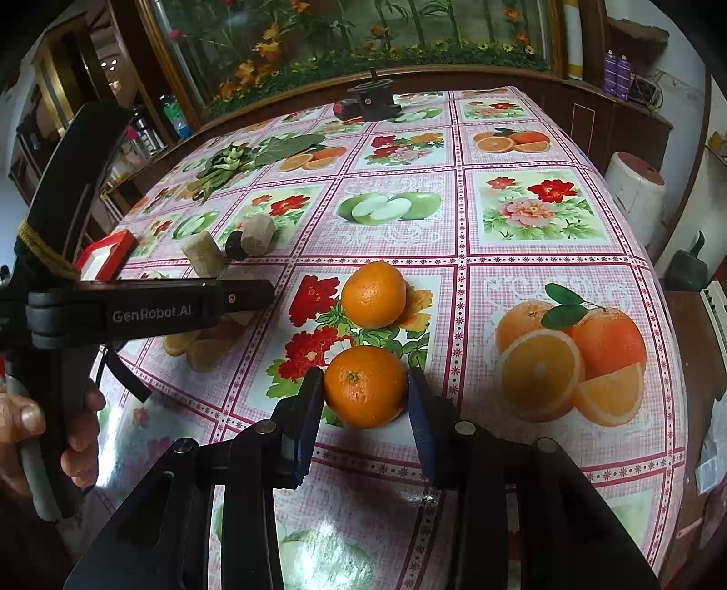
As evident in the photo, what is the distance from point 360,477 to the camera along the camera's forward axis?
108mm

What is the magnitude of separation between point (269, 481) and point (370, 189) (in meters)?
0.24

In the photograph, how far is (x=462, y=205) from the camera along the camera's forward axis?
0.19m

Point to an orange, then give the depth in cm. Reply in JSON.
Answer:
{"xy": [365, 386], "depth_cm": 10.2}

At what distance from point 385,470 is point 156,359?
0.20 m

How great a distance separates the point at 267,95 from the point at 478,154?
1258mm

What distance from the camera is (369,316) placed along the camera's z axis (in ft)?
0.44

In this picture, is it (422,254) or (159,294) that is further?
(422,254)

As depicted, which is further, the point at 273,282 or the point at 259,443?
the point at 273,282

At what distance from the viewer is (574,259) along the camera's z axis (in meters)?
0.13

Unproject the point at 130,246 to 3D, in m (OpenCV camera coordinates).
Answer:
(-0.363, -0.089, 0.320)

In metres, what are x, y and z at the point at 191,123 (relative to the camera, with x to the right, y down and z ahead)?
(-0.921, -0.976, 1.074)

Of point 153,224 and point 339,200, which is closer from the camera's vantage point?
point 339,200

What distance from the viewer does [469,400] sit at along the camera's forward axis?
11.4 centimetres

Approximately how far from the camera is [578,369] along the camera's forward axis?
0.10m

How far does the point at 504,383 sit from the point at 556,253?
0.09 m

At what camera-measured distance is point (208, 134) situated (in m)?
1.12

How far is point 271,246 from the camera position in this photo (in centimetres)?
22.1
